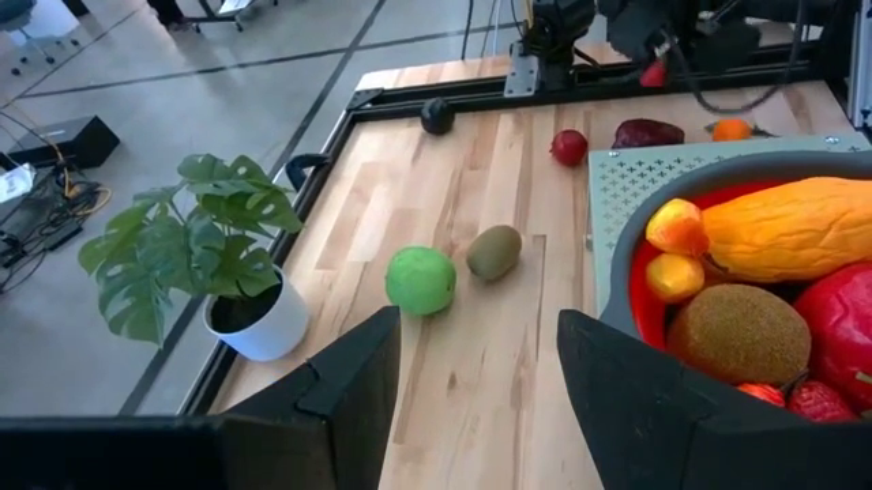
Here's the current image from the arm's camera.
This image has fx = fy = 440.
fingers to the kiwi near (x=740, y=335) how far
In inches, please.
6.6
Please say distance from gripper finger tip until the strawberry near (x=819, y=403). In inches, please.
7.8
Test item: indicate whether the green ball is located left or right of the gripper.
left
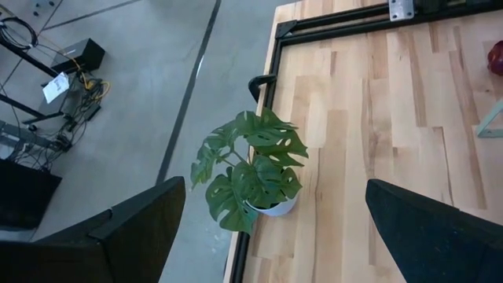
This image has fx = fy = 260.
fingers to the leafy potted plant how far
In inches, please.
9.9
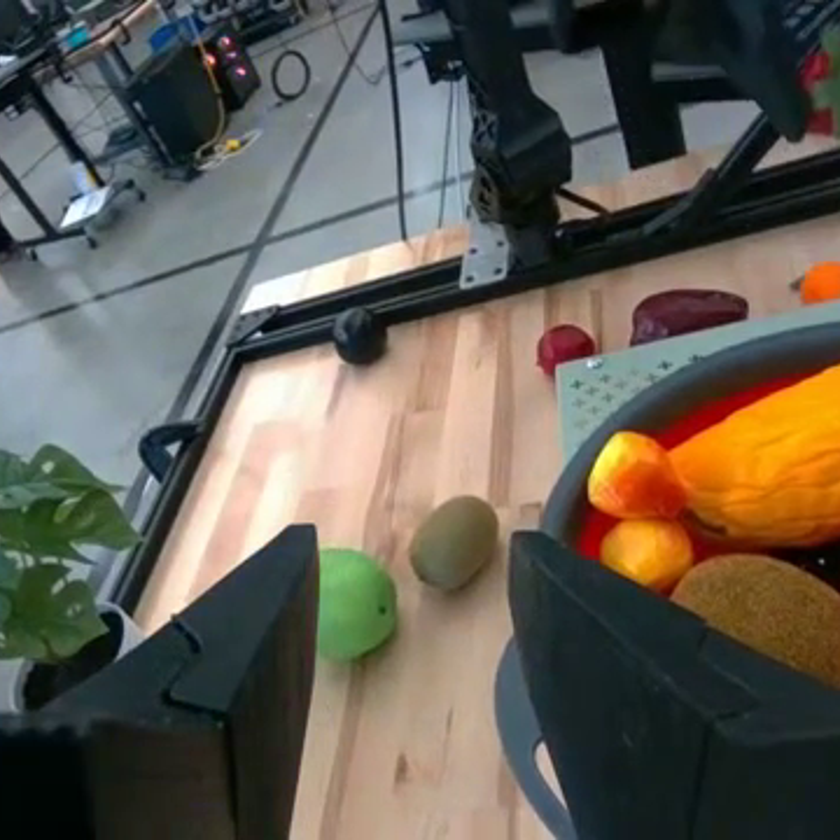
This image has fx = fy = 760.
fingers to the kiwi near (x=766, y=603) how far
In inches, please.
6.5
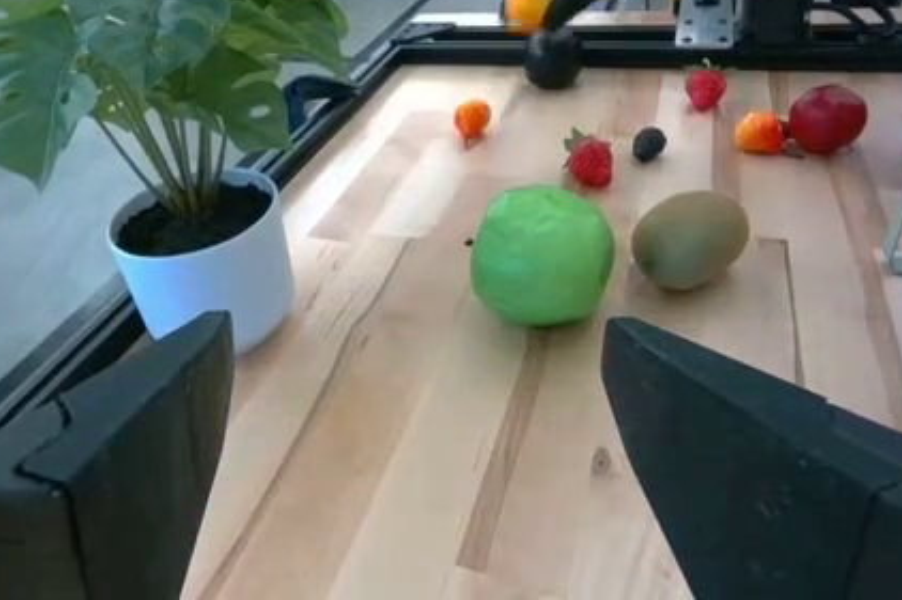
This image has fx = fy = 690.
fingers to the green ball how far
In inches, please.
10.1
